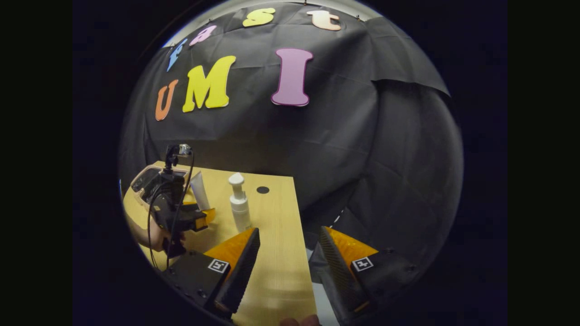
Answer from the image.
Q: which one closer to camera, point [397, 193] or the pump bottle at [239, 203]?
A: The pump bottle at [239, 203].
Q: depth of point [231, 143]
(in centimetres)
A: 68.0 centimetres.
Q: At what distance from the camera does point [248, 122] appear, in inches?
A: 24.6 inches.
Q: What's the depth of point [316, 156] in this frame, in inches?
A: 28.5 inches.
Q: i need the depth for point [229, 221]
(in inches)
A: 17.8 inches.
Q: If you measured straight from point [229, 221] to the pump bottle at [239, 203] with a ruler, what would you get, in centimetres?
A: 14.6 centimetres.
